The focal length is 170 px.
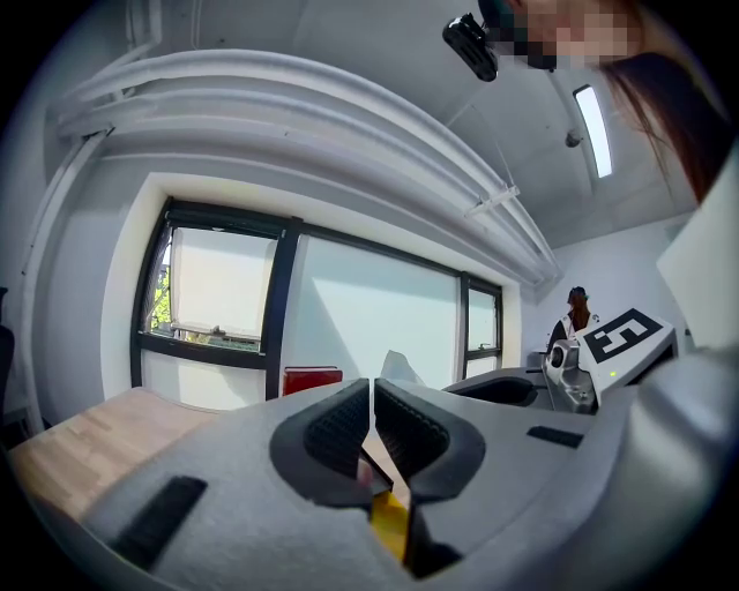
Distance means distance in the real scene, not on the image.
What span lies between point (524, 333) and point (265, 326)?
277.3cm

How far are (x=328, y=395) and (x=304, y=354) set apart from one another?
3.525 ft

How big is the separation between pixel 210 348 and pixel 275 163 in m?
1.084

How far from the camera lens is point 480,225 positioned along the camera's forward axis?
4.023 ft

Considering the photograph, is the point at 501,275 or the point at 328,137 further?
the point at 501,275

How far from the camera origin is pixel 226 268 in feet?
3.175

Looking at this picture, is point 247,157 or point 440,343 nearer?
point 247,157

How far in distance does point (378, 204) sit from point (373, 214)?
0.085 meters

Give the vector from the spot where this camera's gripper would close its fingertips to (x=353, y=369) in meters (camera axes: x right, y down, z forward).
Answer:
(-0.115, 0.480, 1.047)

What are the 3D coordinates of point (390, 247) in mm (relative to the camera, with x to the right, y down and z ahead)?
(171, -368, 1342)

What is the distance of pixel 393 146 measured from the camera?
0.696 meters

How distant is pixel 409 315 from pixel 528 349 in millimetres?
1981

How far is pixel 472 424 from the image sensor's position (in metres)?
0.047

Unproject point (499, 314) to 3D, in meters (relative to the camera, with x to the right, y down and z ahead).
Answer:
(1.709, 0.271, 1.969)

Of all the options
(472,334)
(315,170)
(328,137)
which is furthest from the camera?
(472,334)

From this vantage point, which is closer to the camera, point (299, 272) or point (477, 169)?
point (477, 169)

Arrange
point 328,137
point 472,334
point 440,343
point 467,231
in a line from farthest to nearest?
point 472,334, point 440,343, point 467,231, point 328,137

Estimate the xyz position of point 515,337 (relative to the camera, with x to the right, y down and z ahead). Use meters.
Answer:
(1.810, 0.542, 1.749)

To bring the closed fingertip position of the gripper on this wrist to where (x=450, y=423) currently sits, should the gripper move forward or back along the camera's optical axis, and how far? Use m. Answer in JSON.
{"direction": "back", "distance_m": 0.059}

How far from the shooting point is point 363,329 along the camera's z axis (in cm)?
121.9

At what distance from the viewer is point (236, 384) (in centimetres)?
81.6

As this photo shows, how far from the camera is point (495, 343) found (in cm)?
191.5

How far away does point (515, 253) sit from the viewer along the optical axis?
152.4 cm

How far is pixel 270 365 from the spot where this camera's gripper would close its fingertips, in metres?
1.006

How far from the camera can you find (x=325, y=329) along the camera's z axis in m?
1.106

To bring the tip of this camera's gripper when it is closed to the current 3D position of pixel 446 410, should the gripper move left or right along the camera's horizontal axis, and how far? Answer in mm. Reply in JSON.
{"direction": "right", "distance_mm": 23}

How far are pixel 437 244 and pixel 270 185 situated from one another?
1.115 metres
